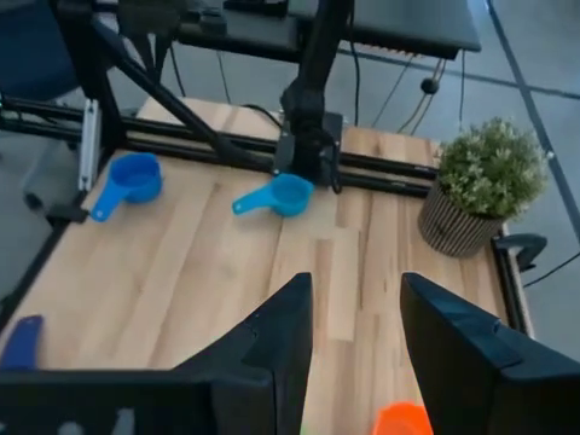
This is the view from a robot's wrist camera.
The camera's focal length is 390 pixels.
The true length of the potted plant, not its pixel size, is twenty-four centimetres.
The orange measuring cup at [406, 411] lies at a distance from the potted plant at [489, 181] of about thirty-three centimetres.
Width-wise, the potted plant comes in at fifteen centimetres.
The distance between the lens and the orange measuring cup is forty-seven centimetres.
